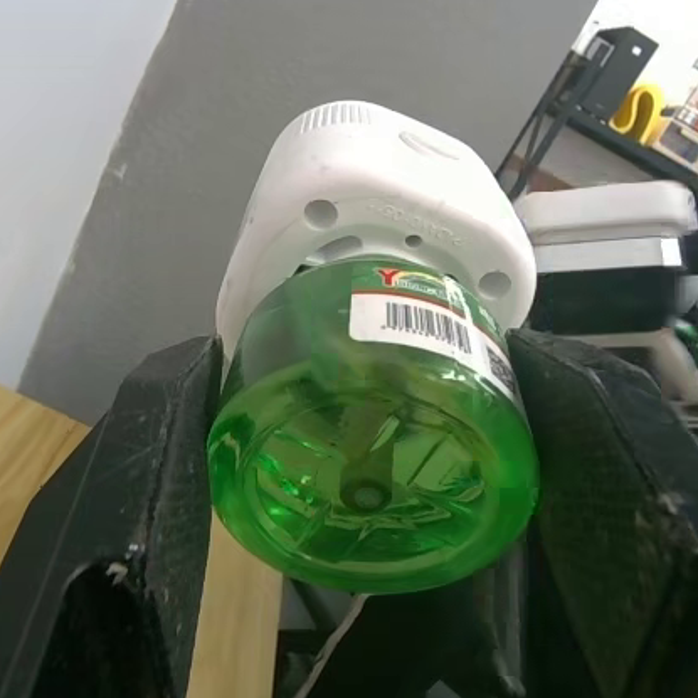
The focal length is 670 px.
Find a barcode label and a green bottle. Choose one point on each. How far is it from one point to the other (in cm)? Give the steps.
Barcode label: at (406, 317), depth ≈ 8.3 cm
Green bottle: at (372, 454), depth ≈ 8.2 cm
Gap in the image plane ≈ 1.8 cm
Depth gap = 8.3 - 8.2 = 0.1 cm
Straight-line distance = √(gap in the image plane² + depth gap²) = √(1.8² + 0.1²) = 1.8 cm
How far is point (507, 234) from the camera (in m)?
0.106
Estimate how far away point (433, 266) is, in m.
0.107
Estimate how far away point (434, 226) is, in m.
0.104
